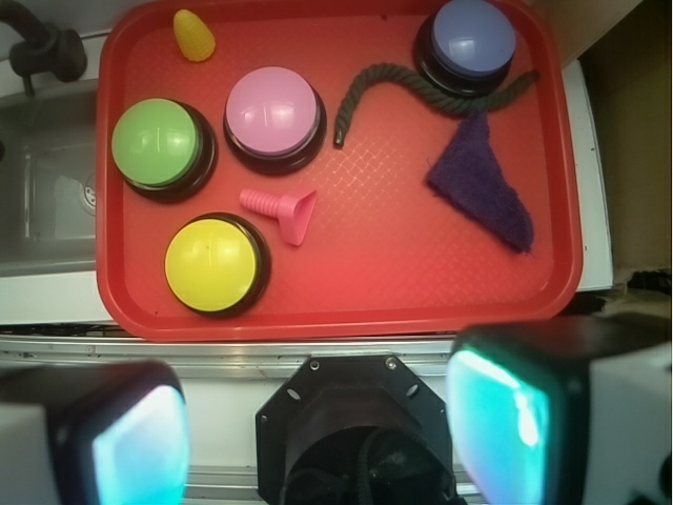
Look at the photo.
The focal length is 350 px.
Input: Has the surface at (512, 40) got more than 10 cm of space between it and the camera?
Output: Yes.
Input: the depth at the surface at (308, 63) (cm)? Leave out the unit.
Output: 30.3
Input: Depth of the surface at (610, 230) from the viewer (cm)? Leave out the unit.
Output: 30.6
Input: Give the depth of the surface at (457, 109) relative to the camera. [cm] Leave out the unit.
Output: 29.1
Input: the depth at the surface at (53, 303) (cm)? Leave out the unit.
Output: 30.0
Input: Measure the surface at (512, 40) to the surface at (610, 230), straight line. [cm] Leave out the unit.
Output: 19.5
